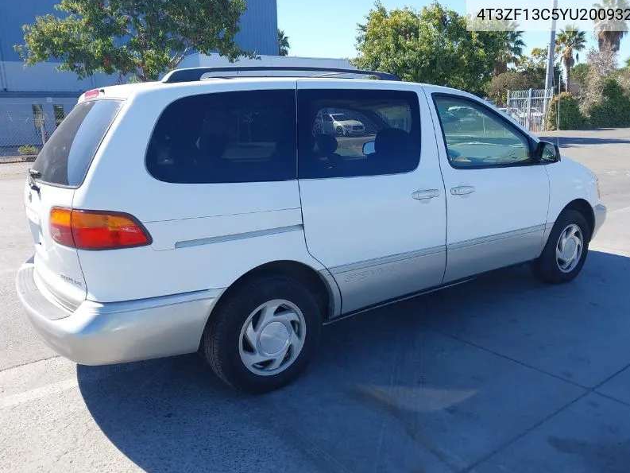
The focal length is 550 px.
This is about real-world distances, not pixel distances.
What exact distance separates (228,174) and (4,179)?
1503 centimetres

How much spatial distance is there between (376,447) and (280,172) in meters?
1.65

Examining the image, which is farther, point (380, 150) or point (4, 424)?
point (380, 150)

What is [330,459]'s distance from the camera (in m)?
2.84

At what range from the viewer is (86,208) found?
283 cm

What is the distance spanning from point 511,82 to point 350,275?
38039mm

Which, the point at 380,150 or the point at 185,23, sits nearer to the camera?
the point at 380,150

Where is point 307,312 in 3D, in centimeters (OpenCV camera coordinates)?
(-5, 49, 353)

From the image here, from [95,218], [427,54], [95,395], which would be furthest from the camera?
[427,54]

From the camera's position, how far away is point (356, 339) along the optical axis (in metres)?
4.30

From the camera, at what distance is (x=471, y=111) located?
15.0 feet

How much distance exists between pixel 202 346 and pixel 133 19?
16995 millimetres

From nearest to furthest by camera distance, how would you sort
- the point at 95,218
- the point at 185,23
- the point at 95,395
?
the point at 95,218 < the point at 95,395 < the point at 185,23

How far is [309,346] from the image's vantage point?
3.60 metres

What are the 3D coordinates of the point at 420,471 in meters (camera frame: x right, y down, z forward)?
(0.53, 1.17, 2.75)

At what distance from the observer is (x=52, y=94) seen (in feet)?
103

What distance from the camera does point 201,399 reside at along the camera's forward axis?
3449mm

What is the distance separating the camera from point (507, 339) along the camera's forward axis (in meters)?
4.21

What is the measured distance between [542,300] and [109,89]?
3.95 m

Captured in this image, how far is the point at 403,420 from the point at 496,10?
77.2 feet

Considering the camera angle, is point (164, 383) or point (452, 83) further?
point (452, 83)

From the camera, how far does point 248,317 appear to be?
3274 millimetres

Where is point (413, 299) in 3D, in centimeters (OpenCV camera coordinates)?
(92, 59, 518)
